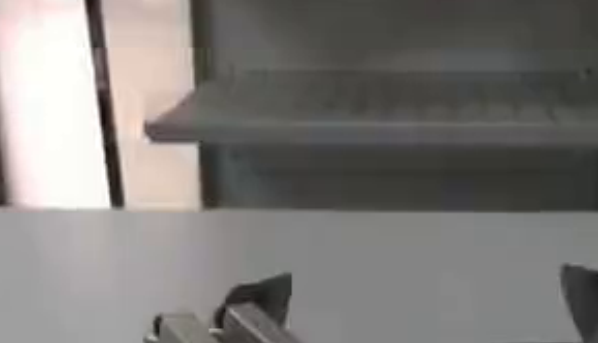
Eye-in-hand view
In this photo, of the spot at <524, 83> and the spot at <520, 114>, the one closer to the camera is the spot at <520, 114>.
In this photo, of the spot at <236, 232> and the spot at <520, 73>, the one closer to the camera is the spot at <236, 232>.
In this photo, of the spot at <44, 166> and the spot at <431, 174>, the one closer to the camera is the spot at <431, 174>.
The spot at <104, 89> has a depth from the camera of 114 cm.
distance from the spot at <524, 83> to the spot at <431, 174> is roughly 30 cm
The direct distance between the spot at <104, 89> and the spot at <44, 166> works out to 98 cm.
